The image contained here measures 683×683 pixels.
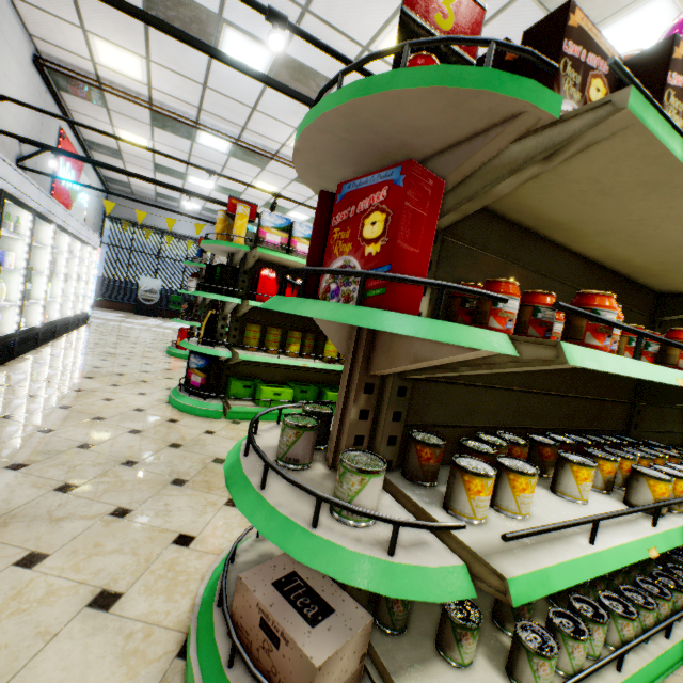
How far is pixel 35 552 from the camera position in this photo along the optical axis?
1.57 meters

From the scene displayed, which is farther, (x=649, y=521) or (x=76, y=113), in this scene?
(x=76, y=113)

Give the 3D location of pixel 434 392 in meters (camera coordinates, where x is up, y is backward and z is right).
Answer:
(-0.22, -1.46, 0.40)

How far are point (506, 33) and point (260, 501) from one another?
18.2 ft

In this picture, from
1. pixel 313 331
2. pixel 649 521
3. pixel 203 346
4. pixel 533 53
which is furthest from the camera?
pixel 313 331

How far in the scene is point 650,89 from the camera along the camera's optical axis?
41.8 inches

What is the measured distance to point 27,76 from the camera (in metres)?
5.84

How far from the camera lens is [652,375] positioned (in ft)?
3.35

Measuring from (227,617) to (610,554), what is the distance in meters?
1.27

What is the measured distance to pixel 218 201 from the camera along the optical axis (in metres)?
5.78

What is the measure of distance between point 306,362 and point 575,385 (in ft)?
9.24

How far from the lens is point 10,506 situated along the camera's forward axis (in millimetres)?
1826

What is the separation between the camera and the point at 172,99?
677 cm

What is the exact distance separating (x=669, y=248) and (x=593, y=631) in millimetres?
1630

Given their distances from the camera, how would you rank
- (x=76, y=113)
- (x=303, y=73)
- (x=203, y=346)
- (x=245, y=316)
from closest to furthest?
(x=203, y=346), (x=245, y=316), (x=303, y=73), (x=76, y=113)

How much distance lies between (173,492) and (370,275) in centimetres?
213

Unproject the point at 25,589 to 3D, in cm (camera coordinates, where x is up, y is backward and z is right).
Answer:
(-100, -138, -127)

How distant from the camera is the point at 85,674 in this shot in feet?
3.68

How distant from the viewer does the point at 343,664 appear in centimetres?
102

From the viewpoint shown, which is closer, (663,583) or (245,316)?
(663,583)

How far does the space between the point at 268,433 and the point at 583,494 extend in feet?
4.39

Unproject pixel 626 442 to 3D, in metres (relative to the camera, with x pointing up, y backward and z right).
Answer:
(-0.62, -2.09, 1.75)

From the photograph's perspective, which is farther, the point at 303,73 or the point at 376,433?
the point at 303,73
